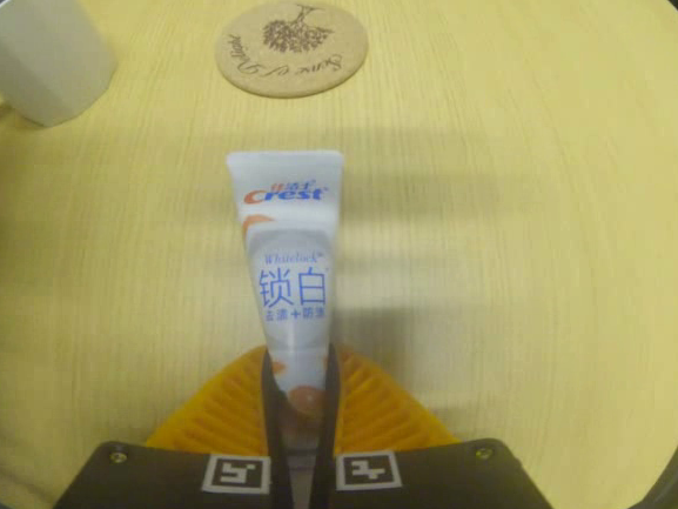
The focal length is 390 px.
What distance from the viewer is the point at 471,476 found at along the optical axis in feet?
0.228

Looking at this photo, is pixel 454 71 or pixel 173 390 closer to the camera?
pixel 173 390

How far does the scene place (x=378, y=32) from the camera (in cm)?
21.3

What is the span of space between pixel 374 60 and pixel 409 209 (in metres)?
0.111

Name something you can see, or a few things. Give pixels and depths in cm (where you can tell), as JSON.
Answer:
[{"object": "coaster", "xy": [291, 47], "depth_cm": 20.9}, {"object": "white cup", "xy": [27, 44], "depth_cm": 12.0}, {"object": "toothpaste tube", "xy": [287, 263]}]

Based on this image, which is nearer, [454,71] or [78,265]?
[78,265]

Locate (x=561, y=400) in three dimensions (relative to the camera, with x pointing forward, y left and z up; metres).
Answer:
(0.160, -0.115, -0.085)

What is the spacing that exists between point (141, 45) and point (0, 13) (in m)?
0.132

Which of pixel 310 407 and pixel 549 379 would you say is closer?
pixel 310 407

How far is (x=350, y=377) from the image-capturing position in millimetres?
127

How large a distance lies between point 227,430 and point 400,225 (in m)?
0.126

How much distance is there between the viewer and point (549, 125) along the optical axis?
19.3cm

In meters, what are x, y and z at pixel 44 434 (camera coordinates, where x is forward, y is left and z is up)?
(0.148, 0.161, -0.123)

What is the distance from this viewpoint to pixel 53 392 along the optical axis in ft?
0.508

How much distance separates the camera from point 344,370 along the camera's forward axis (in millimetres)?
131

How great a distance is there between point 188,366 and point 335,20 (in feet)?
0.828

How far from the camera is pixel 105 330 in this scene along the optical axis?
16.5cm

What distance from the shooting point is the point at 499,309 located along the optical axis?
17.1 cm
